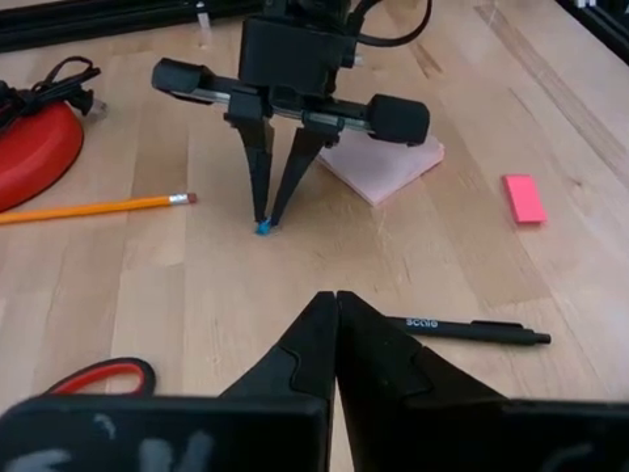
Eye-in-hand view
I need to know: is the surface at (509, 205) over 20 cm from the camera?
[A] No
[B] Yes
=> B
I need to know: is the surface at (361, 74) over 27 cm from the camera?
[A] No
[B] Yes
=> B
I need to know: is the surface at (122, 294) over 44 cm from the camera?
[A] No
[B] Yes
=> A
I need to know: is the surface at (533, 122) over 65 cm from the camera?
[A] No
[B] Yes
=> A
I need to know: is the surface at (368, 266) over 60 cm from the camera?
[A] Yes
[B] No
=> B
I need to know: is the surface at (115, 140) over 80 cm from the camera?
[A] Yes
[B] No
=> B
